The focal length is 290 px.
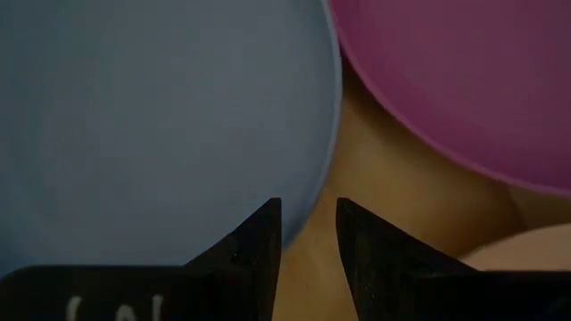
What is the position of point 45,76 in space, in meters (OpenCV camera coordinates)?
(-0.128, -0.046, 0.151)

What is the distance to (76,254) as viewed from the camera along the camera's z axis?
0.144 m

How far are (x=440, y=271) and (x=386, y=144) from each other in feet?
0.283

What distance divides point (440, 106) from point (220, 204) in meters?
0.110

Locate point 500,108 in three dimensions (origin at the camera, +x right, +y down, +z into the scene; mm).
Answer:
(95, -25, 127)

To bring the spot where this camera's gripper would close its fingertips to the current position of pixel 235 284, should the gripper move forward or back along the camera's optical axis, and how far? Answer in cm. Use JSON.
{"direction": "back", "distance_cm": 6.7}

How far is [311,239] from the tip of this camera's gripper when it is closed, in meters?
0.035

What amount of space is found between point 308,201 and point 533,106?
10.8 centimetres

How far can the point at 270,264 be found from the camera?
76 mm

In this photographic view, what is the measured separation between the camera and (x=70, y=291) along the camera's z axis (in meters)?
0.034

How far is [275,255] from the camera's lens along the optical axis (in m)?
0.083

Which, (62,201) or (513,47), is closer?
(513,47)

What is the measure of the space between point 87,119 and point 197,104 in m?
0.061

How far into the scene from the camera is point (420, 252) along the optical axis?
6.6 centimetres

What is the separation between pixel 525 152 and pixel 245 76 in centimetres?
12.6

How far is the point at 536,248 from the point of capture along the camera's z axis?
114 millimetres

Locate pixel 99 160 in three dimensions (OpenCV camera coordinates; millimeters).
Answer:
(-97, -2, 148)

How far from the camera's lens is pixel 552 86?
126 millimetres

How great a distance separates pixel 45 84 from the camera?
0.496 feet

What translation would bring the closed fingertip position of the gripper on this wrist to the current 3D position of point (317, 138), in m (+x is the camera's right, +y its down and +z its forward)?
(0.003, -0.030, 0.017)

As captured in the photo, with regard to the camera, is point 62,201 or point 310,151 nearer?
point 310,151

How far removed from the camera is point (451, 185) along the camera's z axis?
0.434ft

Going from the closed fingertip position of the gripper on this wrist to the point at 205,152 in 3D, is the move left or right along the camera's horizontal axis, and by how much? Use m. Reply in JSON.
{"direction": "left", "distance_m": 0.050}

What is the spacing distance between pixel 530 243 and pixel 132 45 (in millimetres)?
200
